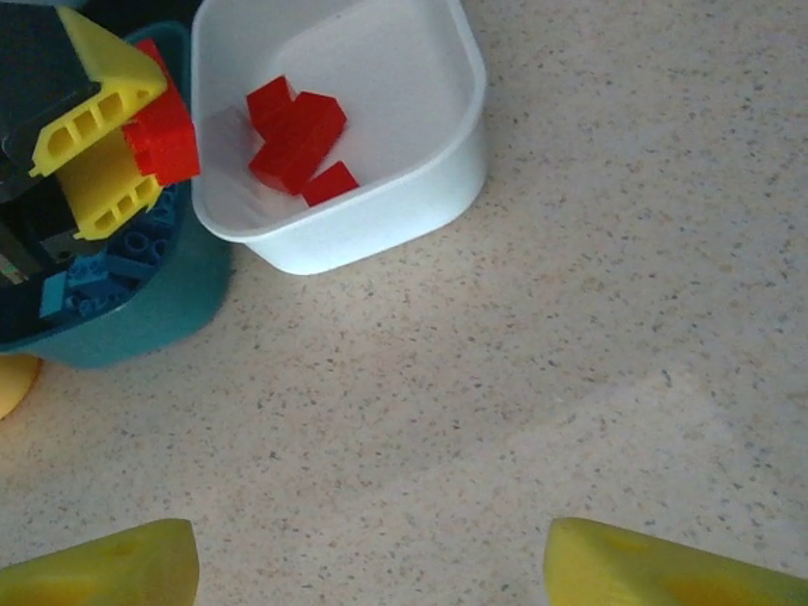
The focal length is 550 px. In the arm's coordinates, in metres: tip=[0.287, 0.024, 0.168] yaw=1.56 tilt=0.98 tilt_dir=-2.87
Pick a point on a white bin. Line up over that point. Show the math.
White bin: pixel (387, 211)
Going straight down, the gripper lands at: (518, 586)
Error right in the image ≈ -0.034 m
Error up in the image ≈ 0.168 m
Image right, in the arm's axes = (cos(yaw), sin(yaw)) = (cos(1.56), sin(1.56)) = (0.011, 1.000)
Image up, in the arm's axes = (-sin(yaw), cos(yaw)) = (-1.000, 0.011)
Move = error right × image right + error up × image up = -0.034 × (0.011, 1.000) + 0.168 × (-1.000, 0.011) = (-0.168, -0.032) m
New position = tip + move = (0.287, 0.024) + (-0.168, -0.032) = (0.119, -0.008) m
Distance to move = √((-0.168)² + (-0.032)²) = 0.171 m
Lined up before the move (within 0.02 m)? 0.171 ≥ 0.02, so no
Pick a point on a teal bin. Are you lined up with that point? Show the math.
Teal bin: pixel (150, 316)
Going straight down, the gripper lands at: (518, 586)
Error right in the image ≈ -0.176 m
Error up in the image ≈ 0.140 m
Image right, in the arm's axes = (cos(yaw), sin(yaw)) = (cos(1.56), sin(1.56)) = (0.011, 1.000)
Image up, in the arm's axes = (-sin(yaw), cos(yaw)) = (-1.000, 0.011)
Move = error right × image right + error up × image up = -0.176 × (0.011, 1.000) + 0.140 × (-1.000, 0.011) = (-0.142, -0.174) m
New position = tip + move = (0.287, 0.024) + (-0.142, -0.174) = (0.145, -0.150) m
Distance to move = √((-0.142)² + (-0.174)²) = 0.225 m
Lined up (within 0.02 m)? 0.225 ≥ 0.02, so no
